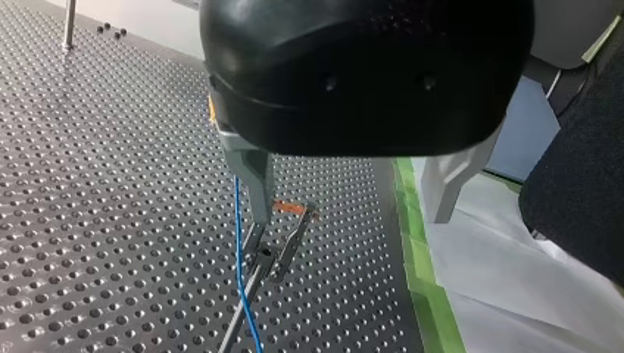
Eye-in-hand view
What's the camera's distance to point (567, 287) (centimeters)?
69.2
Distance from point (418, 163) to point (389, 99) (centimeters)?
77.3
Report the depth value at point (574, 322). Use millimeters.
602
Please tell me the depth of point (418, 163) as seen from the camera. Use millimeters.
842
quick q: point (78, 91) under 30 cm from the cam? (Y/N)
N
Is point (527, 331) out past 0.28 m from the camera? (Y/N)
Y
